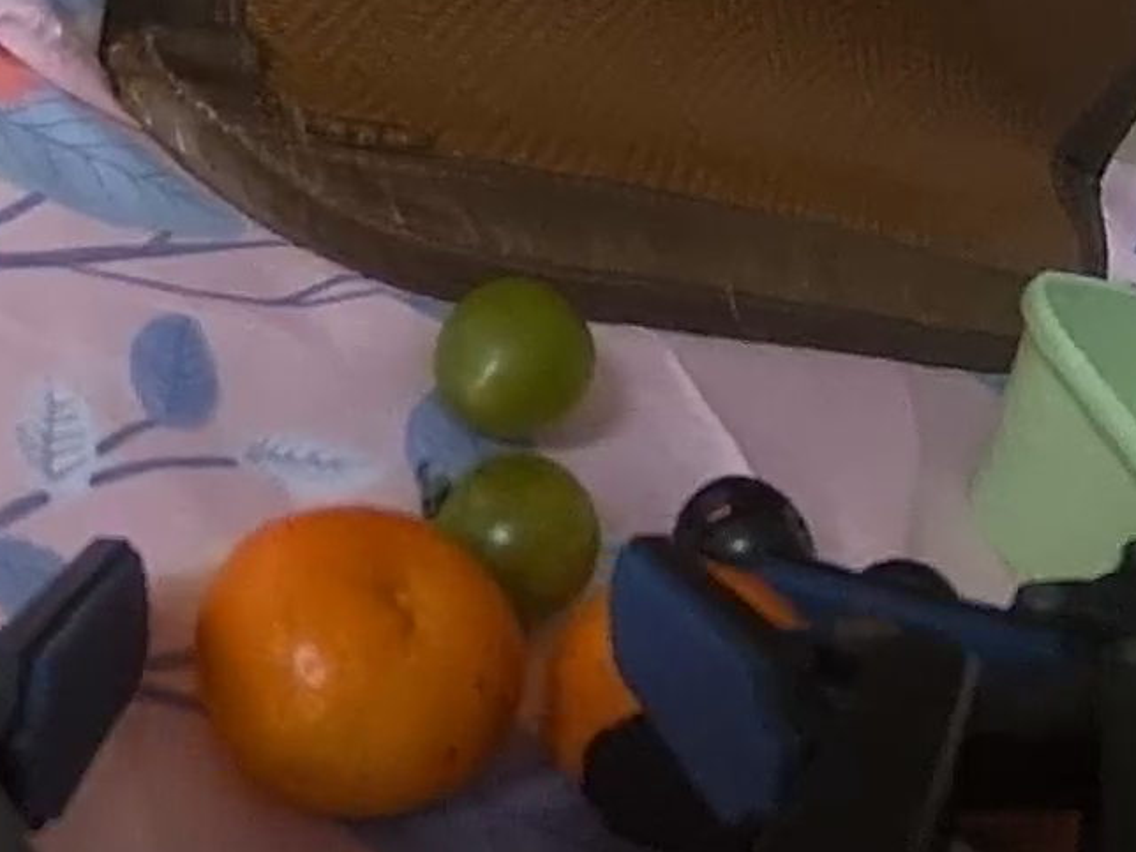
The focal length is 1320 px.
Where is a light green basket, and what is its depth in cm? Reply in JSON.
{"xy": [1108, 399], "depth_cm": 26.0}
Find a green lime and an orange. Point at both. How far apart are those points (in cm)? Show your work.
Green lime: pixel (510, 343), depth ≈ 23.1 cm
Orange: pixel (353, 646), depth ≈ 14.9 cm
Offset in the image plane ≈ 3.9 cm
Depth offset = 23.1 − 14.9 = 8.2 cm
Straight-line distance = √(offset in the image plane² + depth offset²) = √(3.9² + 8.2²) = 9.1 cm
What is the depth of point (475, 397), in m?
0.23
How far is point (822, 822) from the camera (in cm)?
7.2
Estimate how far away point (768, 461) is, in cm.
27.4
